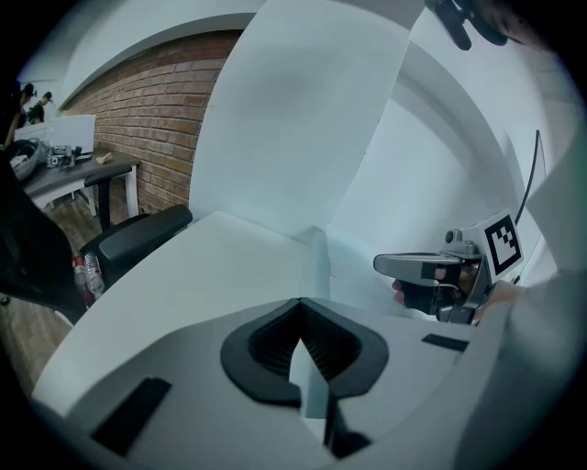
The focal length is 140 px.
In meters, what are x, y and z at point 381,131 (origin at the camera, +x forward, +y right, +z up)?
(0.325, 0.257, 0.308)

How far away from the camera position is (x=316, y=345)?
80 millimetres

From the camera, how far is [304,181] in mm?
308

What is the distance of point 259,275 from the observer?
228 mm

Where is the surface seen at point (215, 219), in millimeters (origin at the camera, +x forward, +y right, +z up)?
(308, -198, 32)

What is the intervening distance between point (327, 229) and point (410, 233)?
1.223 ft

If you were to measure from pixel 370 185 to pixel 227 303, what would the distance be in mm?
471

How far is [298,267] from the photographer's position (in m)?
0.28

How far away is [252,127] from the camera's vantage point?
0.26m

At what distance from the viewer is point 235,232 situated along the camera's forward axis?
0.987 ft

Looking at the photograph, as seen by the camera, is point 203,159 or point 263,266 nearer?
point 263,266

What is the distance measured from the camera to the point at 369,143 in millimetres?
256

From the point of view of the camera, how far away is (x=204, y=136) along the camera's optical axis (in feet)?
0.90

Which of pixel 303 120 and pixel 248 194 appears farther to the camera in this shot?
pixel 248 194

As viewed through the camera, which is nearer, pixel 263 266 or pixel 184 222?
pixel 263 266

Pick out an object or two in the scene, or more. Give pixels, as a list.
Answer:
- brick wall [148,120]
- desk [64,173]

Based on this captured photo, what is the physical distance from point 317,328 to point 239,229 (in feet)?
0.96

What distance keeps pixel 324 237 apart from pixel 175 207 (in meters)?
0.41
